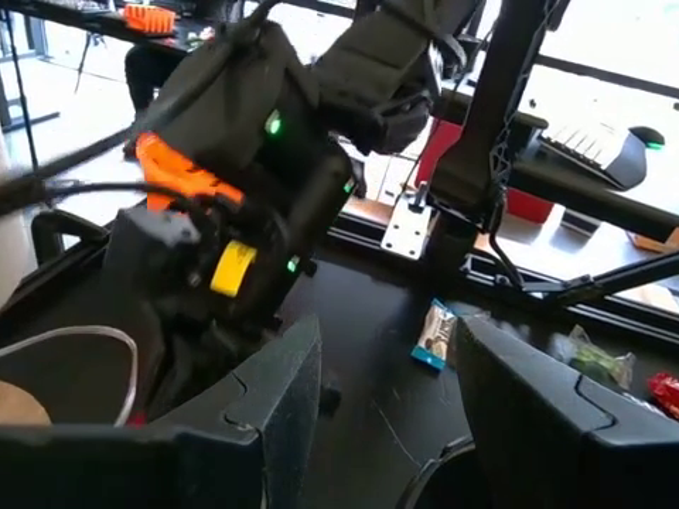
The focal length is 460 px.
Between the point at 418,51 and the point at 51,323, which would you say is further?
the point at 51,323

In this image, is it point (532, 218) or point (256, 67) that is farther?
point (532, 218)

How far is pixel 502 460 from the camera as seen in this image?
0.077 metres

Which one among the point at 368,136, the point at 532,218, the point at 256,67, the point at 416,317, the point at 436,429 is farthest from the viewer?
the point at 532,218

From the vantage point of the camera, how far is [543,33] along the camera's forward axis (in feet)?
1.399

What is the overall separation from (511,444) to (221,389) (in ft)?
0.155

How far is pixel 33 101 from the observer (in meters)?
2.841

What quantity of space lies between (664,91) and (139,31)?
3009mm

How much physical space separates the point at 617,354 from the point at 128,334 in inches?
20.43

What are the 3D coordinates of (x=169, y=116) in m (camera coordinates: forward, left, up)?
(0.221, 0.083, 0.067)

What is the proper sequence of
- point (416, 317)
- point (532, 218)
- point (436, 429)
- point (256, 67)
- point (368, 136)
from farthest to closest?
point (532, 218)
point (416, 317)
point (436, 429)
point (368, 136)
point (256, 67)

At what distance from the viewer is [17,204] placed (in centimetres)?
17.9

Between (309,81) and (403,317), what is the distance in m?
0.325

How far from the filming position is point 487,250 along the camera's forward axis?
0.595m

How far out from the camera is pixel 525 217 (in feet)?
9.293

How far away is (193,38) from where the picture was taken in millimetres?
1731

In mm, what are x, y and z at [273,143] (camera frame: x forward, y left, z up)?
(221, 32, 53)

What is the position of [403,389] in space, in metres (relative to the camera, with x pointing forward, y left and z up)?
(0.415, -0.058, -0.123)

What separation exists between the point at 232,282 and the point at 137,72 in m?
2.454

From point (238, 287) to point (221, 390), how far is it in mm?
175

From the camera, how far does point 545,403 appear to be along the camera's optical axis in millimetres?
64

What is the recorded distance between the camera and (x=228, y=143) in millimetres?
212
